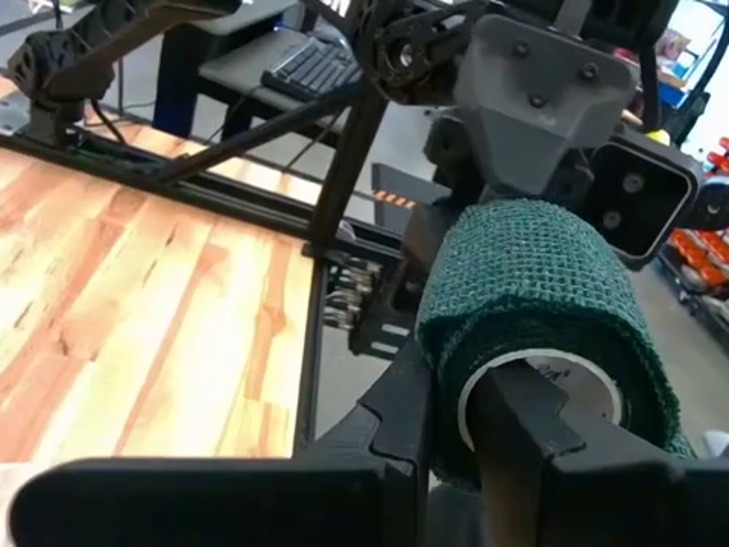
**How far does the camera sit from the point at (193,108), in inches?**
Roughly 39.2 in

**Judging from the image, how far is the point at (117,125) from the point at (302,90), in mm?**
Roughly 345 mm

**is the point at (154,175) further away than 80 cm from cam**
No

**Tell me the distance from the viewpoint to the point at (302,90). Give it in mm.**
Roughly 963 mm

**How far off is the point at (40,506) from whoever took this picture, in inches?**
Roughly 1.4 in

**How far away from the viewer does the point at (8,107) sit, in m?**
Roughly 0.664 m

